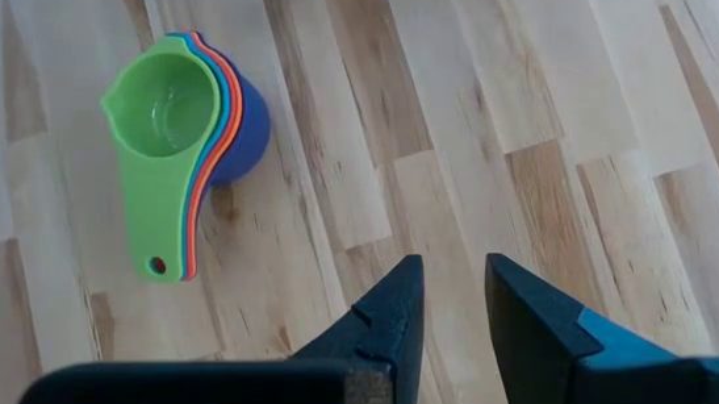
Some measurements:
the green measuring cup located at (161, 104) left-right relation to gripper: left
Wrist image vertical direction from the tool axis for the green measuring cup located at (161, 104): up
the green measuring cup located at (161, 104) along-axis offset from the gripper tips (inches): 7
